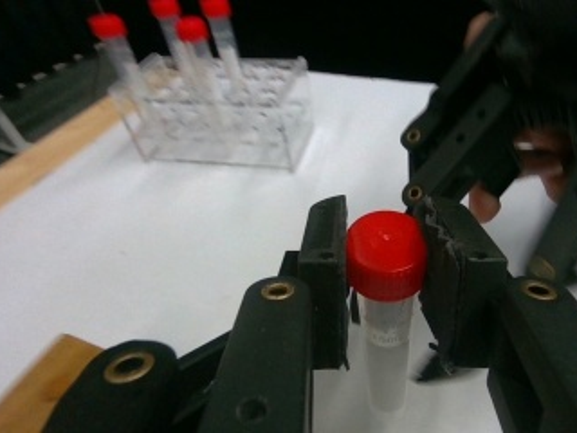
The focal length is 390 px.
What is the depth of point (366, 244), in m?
0.09
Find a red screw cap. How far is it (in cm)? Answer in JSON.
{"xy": [386, 242], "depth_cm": 8.6}
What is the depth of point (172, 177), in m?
0.36
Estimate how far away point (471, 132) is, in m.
0.14
